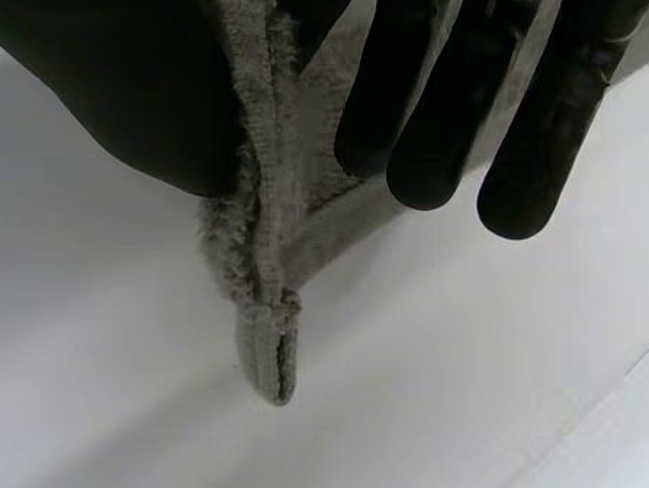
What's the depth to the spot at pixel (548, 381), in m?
0.239 metres
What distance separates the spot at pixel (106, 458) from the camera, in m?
0.180 metres
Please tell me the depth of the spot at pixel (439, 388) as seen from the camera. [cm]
21.8 centimetres
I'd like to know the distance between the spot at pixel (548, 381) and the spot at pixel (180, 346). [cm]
15.2 centimetres
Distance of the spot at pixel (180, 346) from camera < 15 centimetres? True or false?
false
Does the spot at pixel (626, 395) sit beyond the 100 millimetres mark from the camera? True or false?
true
